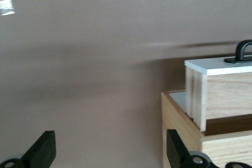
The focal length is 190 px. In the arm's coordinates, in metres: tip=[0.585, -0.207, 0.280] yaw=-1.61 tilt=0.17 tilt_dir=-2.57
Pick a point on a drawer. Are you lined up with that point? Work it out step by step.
Drawer: pixel (229, 89)
Where the gripper would land: (107, 61)
Error right in the picture ≈ 0.229 m
Error up in the picture ≈ -0.036 m
Picture right, in the arm's axes = (cos(yaw), sin(yaw)) = (cos(-1.61), sin(-1.61)) = (-0.039, -0.999)
Picture up, in the arm's axes = (-sin(yaw), cos(yaw)) = (0.999, -0.039)
Move = error right × picture right + error up × picture up = 0.229 × (-0.039, -0.999) + (-0.036) × (0.999, -0.039) = (-0.045, -0.227) m
Goal = tip + move = (0.585, -0.207) + (-0.045, -0.227) = (0.540, -0.434) m
Distance to move = √((-0.045)² + (-0.227)²) = 0.231 m
Lined up (within 0.02 m)? 0.231 ≥ 0.02, so no
